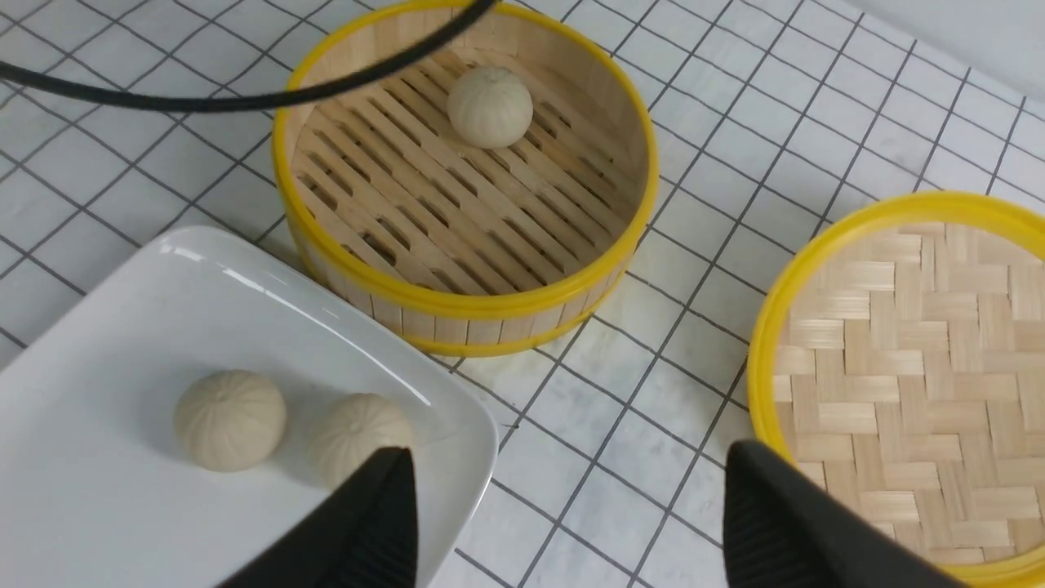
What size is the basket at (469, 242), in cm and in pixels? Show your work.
Physical span ~ 22.1 cm
Opposite edges: (313, 275), (646, 112)
Apparent span = sqrt((646 - 313)**2 + (275 - 112)**2) = 371 px
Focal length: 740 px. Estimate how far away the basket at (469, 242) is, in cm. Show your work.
Distance from the camera = focal length * physical span / apparent span = 740 * 22.1 / 371 = 44.1 cm
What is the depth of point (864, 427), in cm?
42.2
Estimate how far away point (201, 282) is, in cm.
42.5
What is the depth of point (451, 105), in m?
0.456
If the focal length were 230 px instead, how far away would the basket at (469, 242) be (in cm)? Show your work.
Distance from the camera = focal length * physical span / apparent span = 230 * 22.1 / 371 = 13.7 cm
